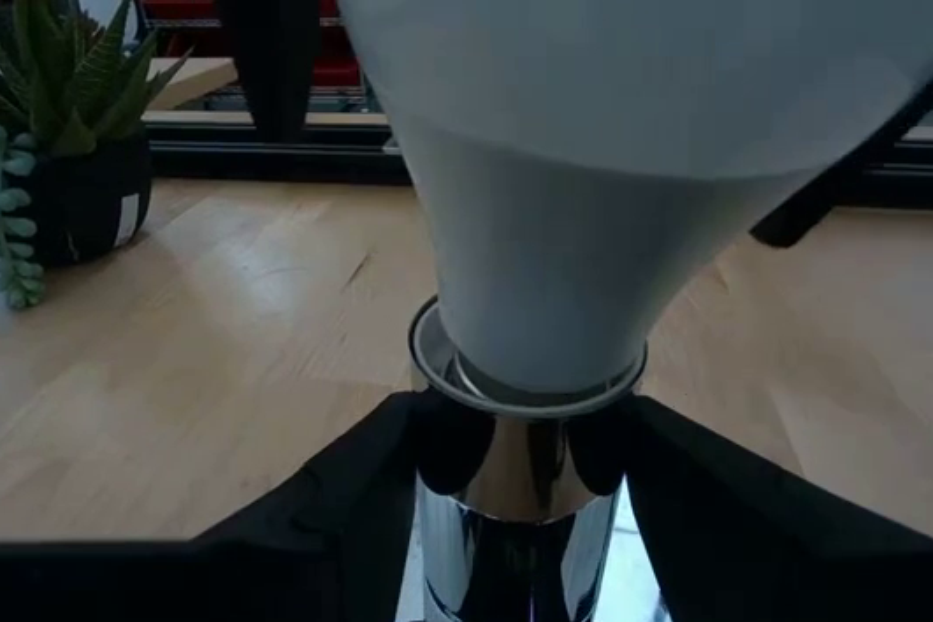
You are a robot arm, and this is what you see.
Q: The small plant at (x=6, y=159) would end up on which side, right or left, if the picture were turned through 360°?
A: left
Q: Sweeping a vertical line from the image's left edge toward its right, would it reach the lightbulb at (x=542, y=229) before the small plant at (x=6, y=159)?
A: no
